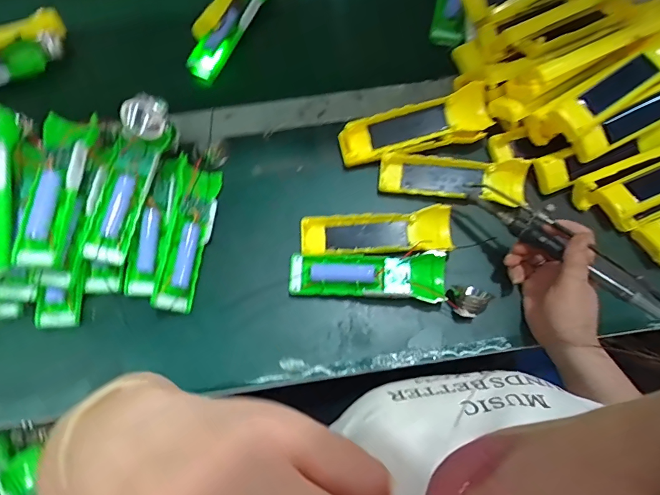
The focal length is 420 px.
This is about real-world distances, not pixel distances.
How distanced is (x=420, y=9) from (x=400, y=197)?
0.72 m

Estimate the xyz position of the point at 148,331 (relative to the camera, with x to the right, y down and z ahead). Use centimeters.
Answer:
(-19.7, 9.2, 46.0)

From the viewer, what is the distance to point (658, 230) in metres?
0.45

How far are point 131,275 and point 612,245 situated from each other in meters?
0.54

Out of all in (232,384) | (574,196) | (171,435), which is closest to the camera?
(171,435)

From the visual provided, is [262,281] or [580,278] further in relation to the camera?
[262,281]

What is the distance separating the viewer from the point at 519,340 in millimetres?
450

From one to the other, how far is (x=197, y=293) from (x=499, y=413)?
320 millimetres

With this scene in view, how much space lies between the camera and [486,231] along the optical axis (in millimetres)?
483

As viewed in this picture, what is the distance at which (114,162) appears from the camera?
463 millimetres

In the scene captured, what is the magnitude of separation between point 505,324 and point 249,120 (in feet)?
1.29

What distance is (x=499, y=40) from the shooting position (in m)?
0.51

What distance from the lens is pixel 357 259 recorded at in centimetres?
46.2

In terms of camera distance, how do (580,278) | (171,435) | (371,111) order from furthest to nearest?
(371,111), (580,278), (171,435)

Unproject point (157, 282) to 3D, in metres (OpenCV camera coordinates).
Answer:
(-0.180, 0.036, 0.443)

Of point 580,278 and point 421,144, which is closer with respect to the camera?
point 580,278

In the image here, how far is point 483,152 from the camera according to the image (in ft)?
1.72

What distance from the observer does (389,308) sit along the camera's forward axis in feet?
1.50

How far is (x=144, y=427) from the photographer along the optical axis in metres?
0.15

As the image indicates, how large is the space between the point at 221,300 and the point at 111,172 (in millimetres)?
182

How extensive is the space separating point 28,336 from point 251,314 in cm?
24.1

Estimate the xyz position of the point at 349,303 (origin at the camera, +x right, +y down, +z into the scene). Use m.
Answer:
(0.020, 0.060, 0.455)

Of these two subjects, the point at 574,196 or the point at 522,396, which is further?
the point at 574,196
